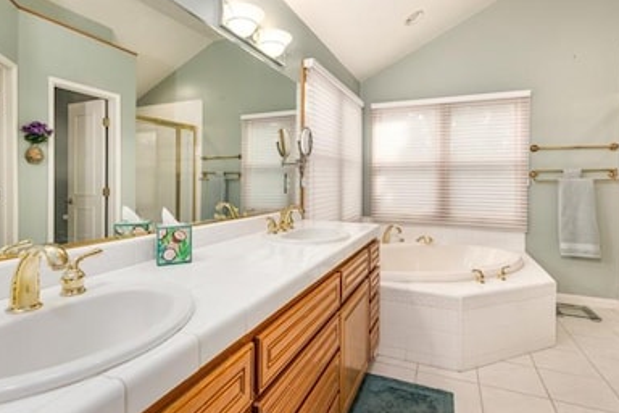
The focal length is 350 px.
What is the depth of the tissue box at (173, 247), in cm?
118.7
